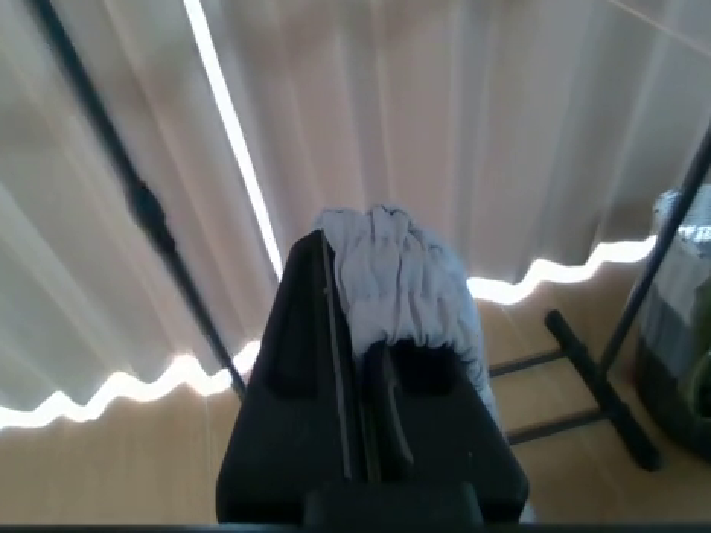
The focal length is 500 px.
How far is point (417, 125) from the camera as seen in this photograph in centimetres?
90.0

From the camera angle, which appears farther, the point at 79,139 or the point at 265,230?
the point at 265,230

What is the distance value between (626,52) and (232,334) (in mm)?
1001

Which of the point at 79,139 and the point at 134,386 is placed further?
the point at 134,386

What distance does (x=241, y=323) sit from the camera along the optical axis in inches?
47.45

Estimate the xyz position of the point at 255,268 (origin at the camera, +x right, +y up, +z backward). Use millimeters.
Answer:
(-219, -4, -1054)

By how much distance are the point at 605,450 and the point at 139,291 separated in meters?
1.059

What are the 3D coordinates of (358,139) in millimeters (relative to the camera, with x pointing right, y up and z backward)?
(2, 225, -883)

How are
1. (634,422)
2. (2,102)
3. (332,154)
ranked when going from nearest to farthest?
(2,102) < (332,154) < (634,422)

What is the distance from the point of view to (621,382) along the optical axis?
46.95 inches

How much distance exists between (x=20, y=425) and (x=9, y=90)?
3.214ft

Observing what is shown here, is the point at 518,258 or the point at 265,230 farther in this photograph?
the point at 518,258

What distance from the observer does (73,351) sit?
1.128 m

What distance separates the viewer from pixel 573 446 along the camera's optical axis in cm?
111.9

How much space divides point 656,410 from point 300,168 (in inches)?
35.98

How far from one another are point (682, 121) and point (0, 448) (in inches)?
70.56

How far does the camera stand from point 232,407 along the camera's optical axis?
124.3cm

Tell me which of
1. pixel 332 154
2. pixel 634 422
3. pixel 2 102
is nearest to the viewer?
pixel 2 102

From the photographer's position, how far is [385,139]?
0.899m

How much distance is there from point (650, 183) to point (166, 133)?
108.0cm

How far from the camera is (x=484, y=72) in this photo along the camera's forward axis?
2.828 ft

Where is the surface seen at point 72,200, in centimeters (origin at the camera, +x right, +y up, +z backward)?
(-50.4, 11.9, -83.4)

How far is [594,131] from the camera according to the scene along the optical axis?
104.8 cm
